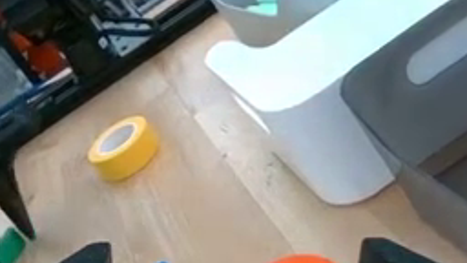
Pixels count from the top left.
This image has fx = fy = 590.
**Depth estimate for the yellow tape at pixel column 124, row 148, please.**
approximately 50.9 centimeters

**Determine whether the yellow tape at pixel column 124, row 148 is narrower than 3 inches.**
yes

